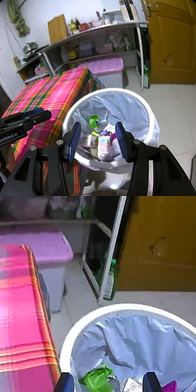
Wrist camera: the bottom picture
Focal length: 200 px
The distance from the camera to the white trash bin at (145, 308) is 33.5 cm.
Of the spot at pixel (154, 196) and the crumpled green wrapper at (99, 378), the lower depth value goes to the crumpled green wrapper at (99, 378).
Ranking the yellow door at (178, 226) and the spot at pixel (8, 298) by depth, the farther comes out as the yellow door at (178, 226).
The estimated depth of the spot at pixel (87, 339) from the camera is 29.4 cm.
The estimated depth of the spot at pixel (50, 266) from the camera is 82.0 cm.
The segment joining the yellow door at (178, 226) and the spot at pixel (134, 198) has a length of 33.4 cm.
From the viewpoint of this photo, the spot at pixel (134, 198) is 95.1 cm away.
Looking through the camera, the spot at pixel (133, 320) is about 33.5 cm away.
